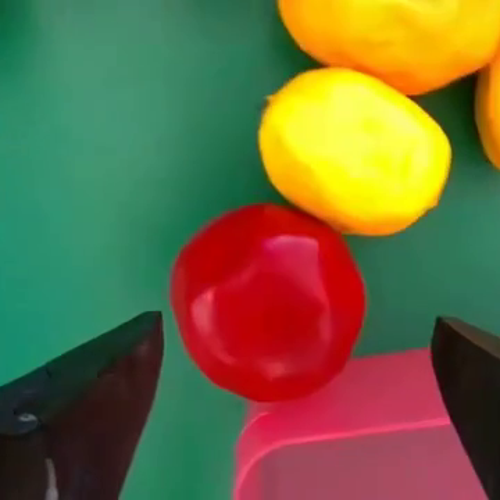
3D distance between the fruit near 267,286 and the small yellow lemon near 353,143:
53 millimeters
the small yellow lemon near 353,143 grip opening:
65 millimeters
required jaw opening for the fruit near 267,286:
59 millimeters
